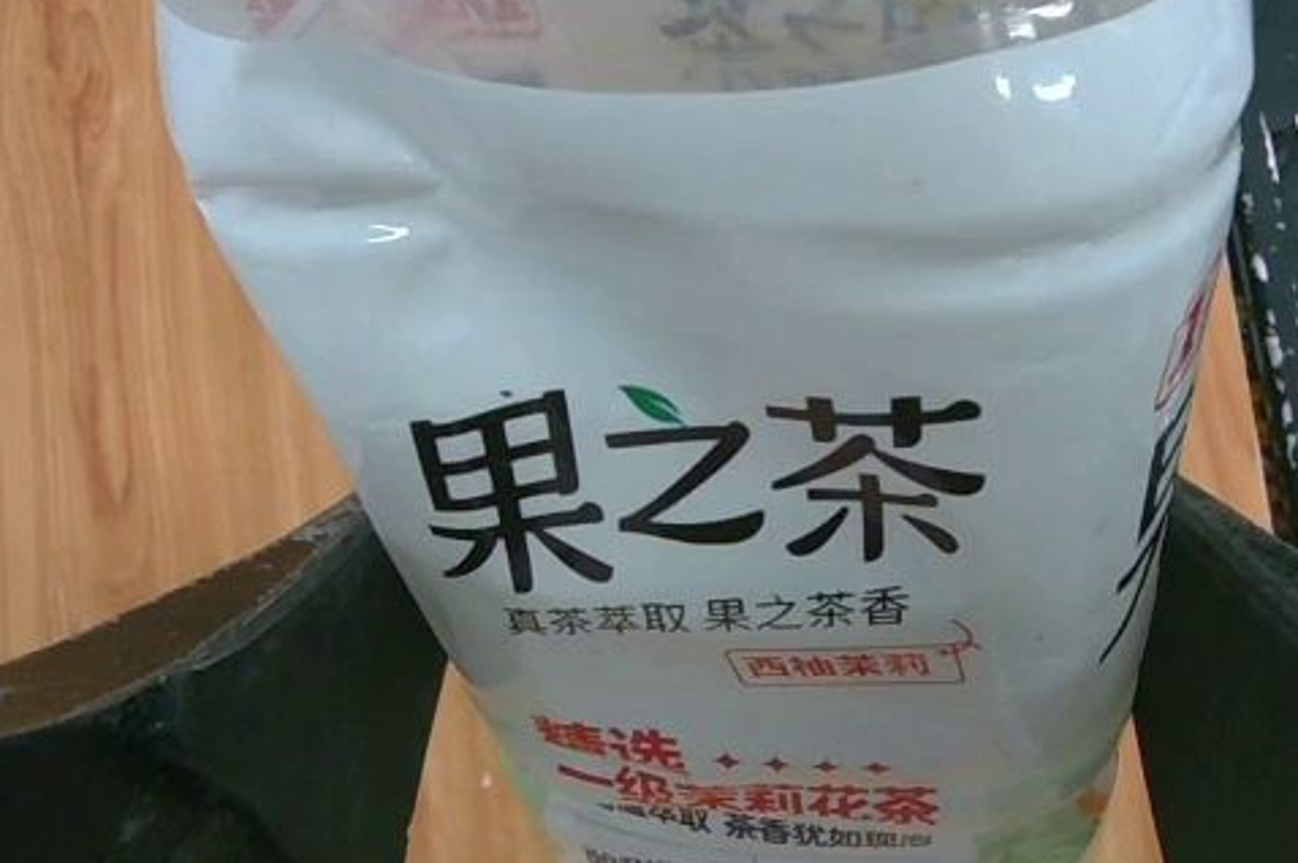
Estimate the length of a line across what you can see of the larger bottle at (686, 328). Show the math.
Actual size ≈ 7.0 cm
Edge pixels: (270, 328), (1204, 328)
Size in the image = 1204 - 270 = 934 px
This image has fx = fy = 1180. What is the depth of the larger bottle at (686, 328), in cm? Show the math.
Distance = focal length · actual size / size in the image = 1180 · 7.0 / 934 = 8.8 cm
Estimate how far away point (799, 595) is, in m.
0.098
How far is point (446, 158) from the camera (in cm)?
7.9
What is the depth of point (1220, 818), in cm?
10.9
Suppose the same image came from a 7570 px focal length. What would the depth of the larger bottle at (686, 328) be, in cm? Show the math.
Distance = focal length · actual size / size in the image = 7570 · 7.0 / 934 = 56.7 cm
